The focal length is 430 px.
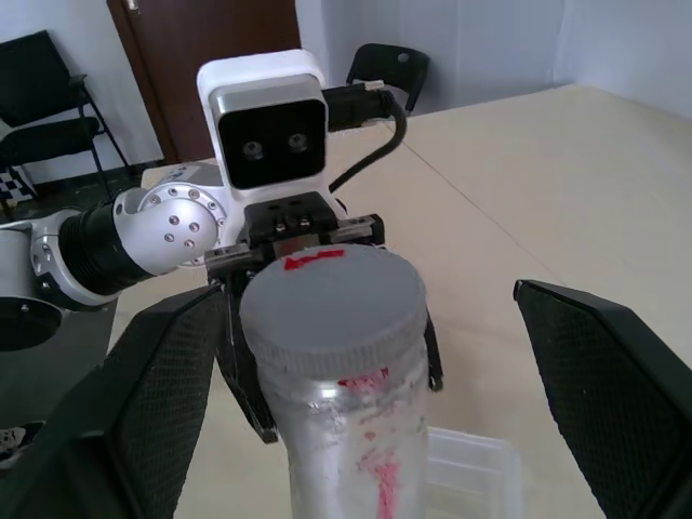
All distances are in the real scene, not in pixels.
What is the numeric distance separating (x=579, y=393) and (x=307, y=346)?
5.1cm

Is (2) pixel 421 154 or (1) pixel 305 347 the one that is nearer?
(1) pixel 305 347

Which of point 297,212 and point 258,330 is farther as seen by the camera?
point 297,212

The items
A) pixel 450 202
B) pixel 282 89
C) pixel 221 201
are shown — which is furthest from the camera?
pixel 450 202

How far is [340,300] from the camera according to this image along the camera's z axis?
0.096 m

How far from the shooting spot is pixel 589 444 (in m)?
0.073

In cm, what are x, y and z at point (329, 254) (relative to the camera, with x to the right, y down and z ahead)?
(-0.2, -0.1, 11.8)

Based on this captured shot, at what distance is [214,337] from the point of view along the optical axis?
3.43 inches

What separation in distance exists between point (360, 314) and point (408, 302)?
0.011 metres

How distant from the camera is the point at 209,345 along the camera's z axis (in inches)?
3.36

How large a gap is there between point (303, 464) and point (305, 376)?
28 mm

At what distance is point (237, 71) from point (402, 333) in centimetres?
12.2

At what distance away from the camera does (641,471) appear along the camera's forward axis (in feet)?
0.202

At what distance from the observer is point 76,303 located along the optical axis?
26.8 cm

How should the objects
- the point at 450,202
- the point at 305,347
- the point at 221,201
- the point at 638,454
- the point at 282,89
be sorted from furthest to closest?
the point at 450,202 > the point at 221,201 > the point at 282,89 > the point at 305,347 > the point at 638,454

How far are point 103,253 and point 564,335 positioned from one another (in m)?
0.248

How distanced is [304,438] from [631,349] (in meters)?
0.066

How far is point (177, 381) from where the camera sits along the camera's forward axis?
72 millimetres

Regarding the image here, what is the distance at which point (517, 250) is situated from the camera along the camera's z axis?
420mm

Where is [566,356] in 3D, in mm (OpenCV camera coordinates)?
(44, 19, 81)

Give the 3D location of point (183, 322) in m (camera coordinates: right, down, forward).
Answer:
(-0.028, 0.012, 0.077)

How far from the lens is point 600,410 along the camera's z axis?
0.231 ft

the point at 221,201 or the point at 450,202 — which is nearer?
the point at 221,201
